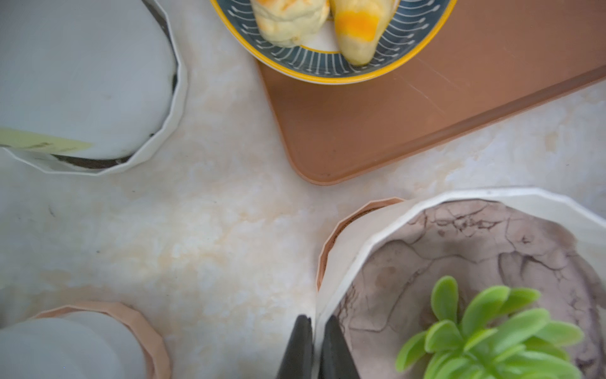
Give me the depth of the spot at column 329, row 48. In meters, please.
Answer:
Around 0.172 meters.
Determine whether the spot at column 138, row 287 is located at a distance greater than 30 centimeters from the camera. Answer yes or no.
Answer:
No.
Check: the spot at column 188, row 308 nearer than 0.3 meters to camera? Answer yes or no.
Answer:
Yes.
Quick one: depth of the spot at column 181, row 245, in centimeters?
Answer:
It's roughly 19.2 centimeters from the lens.
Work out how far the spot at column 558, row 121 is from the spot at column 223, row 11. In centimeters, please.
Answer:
Straight line: 30.6 centimeters.
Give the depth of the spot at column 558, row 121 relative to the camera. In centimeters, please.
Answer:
Depth: 20.2 centimeters.
